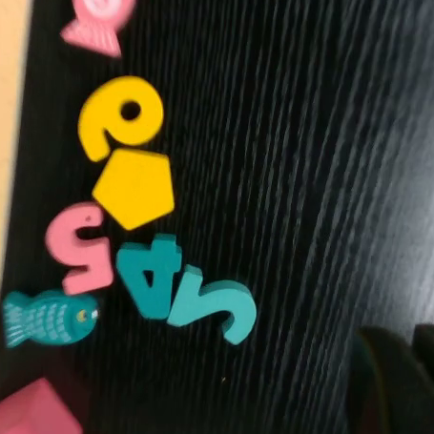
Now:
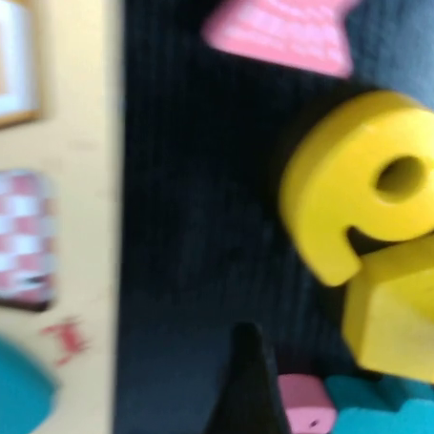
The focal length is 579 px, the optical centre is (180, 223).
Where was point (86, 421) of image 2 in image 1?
out of view
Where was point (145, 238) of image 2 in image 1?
[29, 140]
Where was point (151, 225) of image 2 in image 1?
[33, 133]
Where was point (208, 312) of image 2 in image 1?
[59, 189]
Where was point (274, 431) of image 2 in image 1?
on the gripper
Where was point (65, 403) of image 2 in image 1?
out of view
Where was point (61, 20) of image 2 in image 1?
out of view
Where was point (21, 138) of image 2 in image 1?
out of view
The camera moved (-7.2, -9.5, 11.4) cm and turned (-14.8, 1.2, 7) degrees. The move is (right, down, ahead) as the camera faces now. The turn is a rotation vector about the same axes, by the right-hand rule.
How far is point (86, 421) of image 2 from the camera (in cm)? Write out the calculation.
Match in image 1: out of view, so can't triangulate
Estimated depth ≈ 14.2 cm
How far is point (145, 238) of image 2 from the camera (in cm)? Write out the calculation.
Match in image 1: (29, 140)
Lens distortion: small
With the camera's turn undone = (29, 140) rotated by (14.8, -1.2, -7) degrees = (-15, -1)
Parallax in y = -1 − 238 = -239 px
Pixels from centre = -1 − 223 = -224 px
Depth = (focal length × move down − pixels from centre × move ahead) ÷ parallax = (579 × (-9.5) − (-224) × 11.4) ÷ (-239) = (-5500.5 − (-2553.6)) ÷ (-239) = -2946.9 ÷ (-239) = 12.3 cm
